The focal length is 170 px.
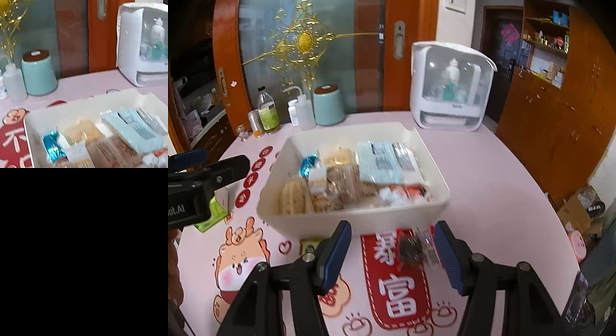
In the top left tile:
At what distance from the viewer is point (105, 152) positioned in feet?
1.02

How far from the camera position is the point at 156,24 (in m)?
0.55

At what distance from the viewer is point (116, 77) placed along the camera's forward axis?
679 millimetres

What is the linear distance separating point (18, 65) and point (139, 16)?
44.5 cm

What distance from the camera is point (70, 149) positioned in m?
0.32

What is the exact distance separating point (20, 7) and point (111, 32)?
0.35m

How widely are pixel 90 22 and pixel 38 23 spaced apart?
187 millimetres

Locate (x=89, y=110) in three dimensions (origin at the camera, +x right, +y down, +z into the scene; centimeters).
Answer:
(1.3, 6.2, 40.9)

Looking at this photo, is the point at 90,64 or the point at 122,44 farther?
the point at 90,64

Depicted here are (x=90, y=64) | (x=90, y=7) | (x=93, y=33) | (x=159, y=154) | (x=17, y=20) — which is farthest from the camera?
(x=90, y=64)

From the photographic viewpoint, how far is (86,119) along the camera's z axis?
16.42 inches

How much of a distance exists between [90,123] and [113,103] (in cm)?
7.9

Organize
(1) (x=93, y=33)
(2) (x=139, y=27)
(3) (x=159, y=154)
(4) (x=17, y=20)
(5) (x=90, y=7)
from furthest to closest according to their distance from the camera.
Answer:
(1) (x=93, y=33)
(5) (x=90, y=7)
(4) (x=17, y=20)
(2) (x=139, y=27)
(3) (x=159, y=154)

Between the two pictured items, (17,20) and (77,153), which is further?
(17,20)

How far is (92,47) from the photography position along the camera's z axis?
0.68 m

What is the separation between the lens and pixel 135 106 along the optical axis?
1.515 ft

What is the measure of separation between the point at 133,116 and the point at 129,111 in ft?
0.06

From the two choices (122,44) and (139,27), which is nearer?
(139,27)

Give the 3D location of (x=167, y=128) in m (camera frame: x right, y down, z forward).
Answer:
(0.200, 0.096, 0.368)

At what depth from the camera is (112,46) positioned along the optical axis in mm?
700

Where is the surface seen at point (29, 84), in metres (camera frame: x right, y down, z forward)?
(-0.175, -0.004, 0.544)

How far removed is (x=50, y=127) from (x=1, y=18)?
0.41 m

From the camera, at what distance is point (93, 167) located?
0.29 m
